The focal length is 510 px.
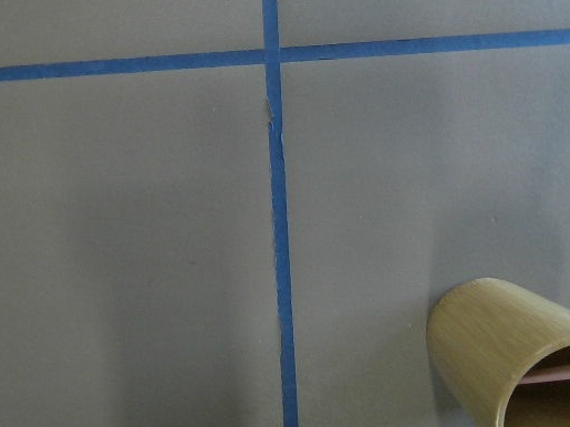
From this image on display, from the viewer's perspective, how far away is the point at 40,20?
35.1 centimetres

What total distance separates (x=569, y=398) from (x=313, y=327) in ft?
0.52

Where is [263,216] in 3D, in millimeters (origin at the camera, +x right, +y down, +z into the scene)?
(-14, 2, 352)

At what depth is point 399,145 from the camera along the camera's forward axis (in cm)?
34.6

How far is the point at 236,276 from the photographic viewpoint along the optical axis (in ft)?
1.16

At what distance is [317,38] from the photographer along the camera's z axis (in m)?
0.34

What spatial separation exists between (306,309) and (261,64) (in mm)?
170

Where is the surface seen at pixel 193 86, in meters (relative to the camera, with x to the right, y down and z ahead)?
(-0.063, -0.087, 0.350)

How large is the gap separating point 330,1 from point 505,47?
0.397ft

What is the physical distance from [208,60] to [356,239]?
0.16 meters

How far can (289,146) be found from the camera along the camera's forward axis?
34.9 centimetres

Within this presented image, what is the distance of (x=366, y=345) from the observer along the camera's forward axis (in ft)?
1.16

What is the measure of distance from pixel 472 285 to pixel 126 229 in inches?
9.35

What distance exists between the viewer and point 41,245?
1.177 ft

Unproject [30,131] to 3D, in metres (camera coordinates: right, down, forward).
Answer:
(-0.177, -0.057, 0.355)

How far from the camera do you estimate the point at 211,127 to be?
0.35 meters

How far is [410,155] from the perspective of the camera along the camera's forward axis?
34.6 cm
